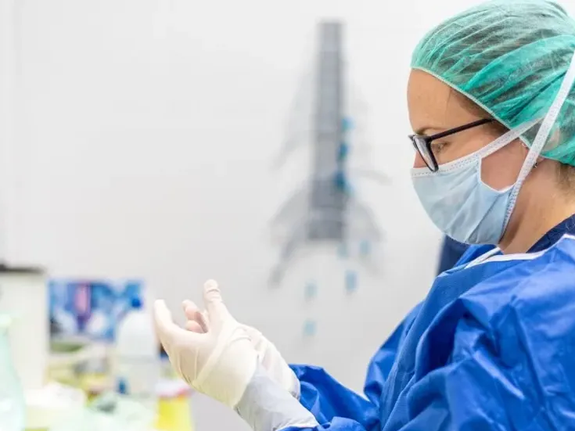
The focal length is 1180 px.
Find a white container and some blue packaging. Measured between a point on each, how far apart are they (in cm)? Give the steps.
White container: at (137, 353), depth ~ 211.1 cm
Blue packaging: at (91, 307), depth ~ 223.9 cm
Difference across the image ~ 13.6 cm
Depth difference = 223.9 - 211.1 = 12.8 cm
Distance = sqrt(difference across the image**2 + depth difference**2) = sqrt(13.6**2 + 12.8**2) = 18.7 cm
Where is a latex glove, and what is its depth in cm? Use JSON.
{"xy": [228, 367], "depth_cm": 138.5}
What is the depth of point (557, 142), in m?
1.351
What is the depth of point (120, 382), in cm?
210.1
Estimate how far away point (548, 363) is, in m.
1.215
